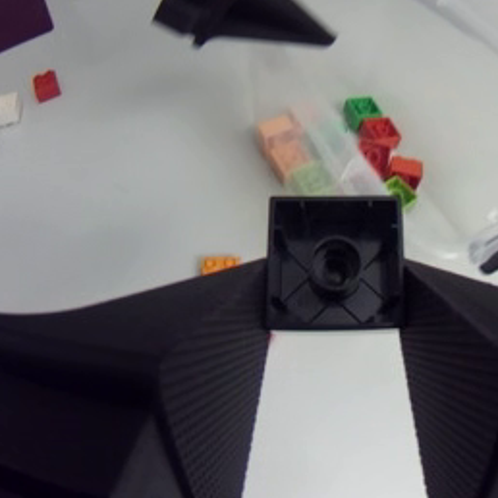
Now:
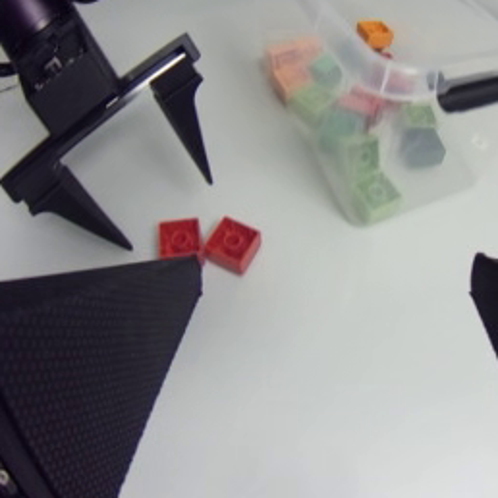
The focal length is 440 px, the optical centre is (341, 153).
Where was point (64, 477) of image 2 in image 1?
on the gripper
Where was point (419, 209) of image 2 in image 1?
hidden
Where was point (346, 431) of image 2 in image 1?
out of view
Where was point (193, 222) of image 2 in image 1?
hidden
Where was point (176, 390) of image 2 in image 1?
hidden
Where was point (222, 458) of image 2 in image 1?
out of view
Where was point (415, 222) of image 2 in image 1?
hidden
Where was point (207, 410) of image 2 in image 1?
hidden
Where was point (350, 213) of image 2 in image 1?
hidden
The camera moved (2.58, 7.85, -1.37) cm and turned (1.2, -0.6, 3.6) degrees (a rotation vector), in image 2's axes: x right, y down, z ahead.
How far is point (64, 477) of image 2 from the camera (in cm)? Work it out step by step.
In image 1: it moves with the camera, so can't triangulate
Estimated depth: about 4.2 cm
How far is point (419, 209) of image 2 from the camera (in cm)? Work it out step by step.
In image 1: hidden, so can't triangulate
Estimated depth: about 37.6 cm
